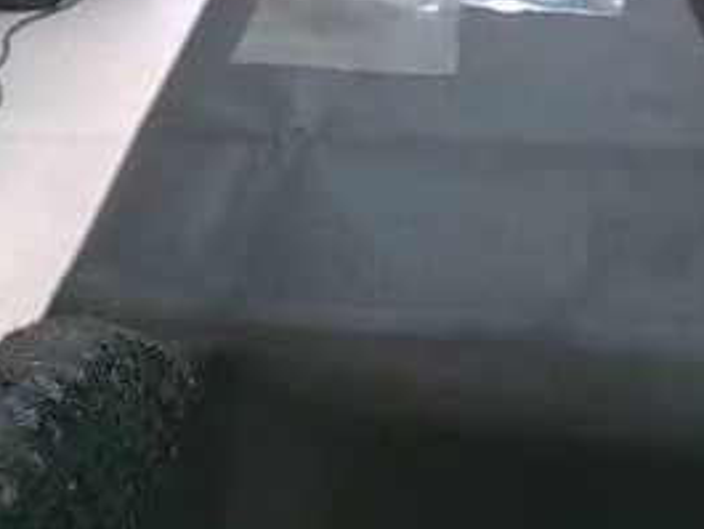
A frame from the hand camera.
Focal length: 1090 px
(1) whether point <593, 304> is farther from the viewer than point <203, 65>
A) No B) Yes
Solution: A) No
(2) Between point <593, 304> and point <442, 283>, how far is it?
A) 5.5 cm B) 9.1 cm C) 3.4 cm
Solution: C) 3.4 cm
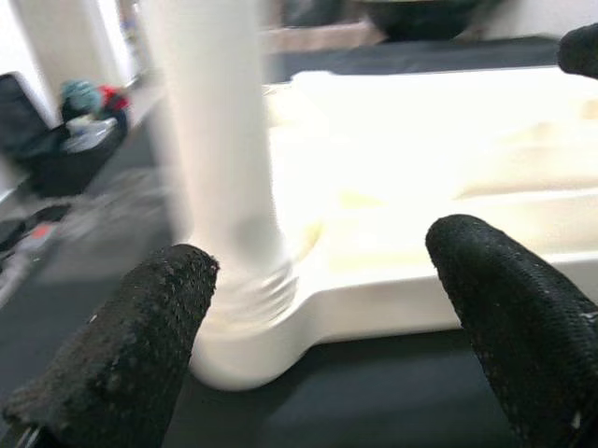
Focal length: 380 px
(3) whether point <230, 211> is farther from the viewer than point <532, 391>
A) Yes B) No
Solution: A) Yes
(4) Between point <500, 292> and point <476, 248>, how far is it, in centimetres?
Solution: 1.2 cm.
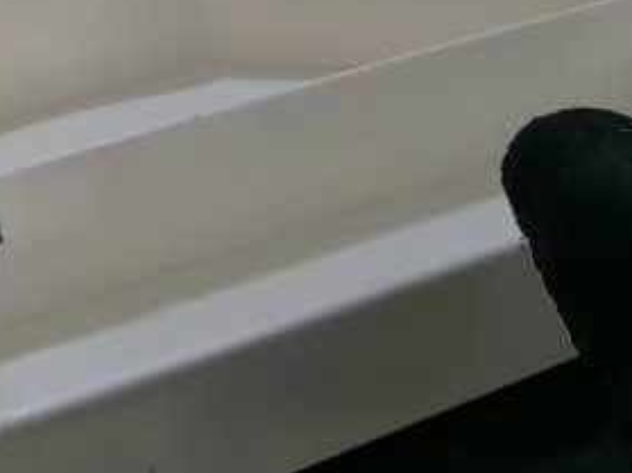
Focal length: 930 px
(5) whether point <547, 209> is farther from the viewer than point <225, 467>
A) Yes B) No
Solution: B) No
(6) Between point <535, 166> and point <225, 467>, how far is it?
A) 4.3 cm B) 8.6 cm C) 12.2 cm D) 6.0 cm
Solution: D) 6.0 cm
